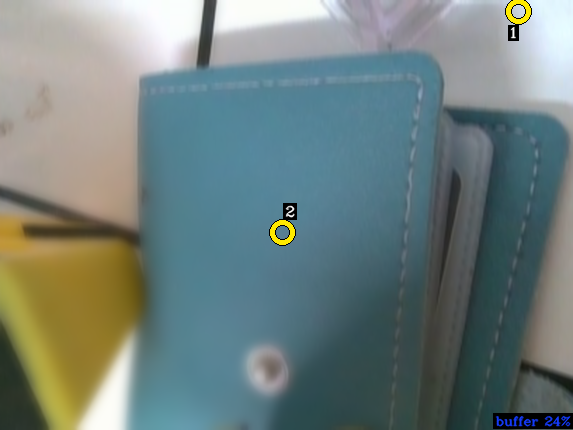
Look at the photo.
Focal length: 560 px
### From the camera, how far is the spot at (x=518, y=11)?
3.5 inches

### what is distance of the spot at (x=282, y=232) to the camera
3.7 inches

